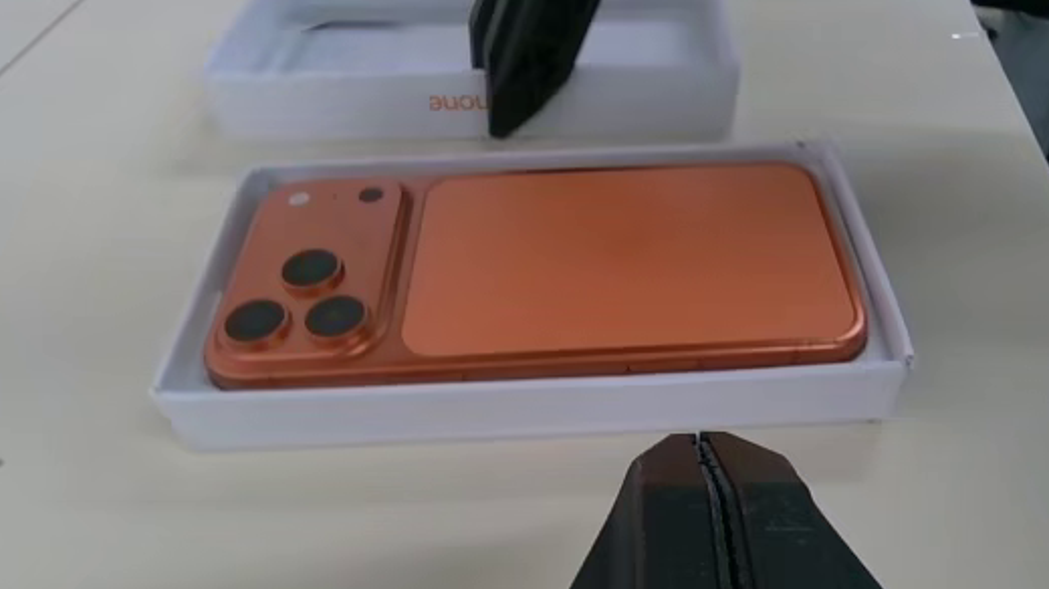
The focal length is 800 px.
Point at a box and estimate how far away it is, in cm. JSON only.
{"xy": [208, 416], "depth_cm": 18.7}
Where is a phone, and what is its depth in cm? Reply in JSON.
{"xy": [428, 239], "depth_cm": 20.7}
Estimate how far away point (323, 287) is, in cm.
19.2
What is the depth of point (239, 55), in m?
0.285
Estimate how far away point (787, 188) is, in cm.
21.8
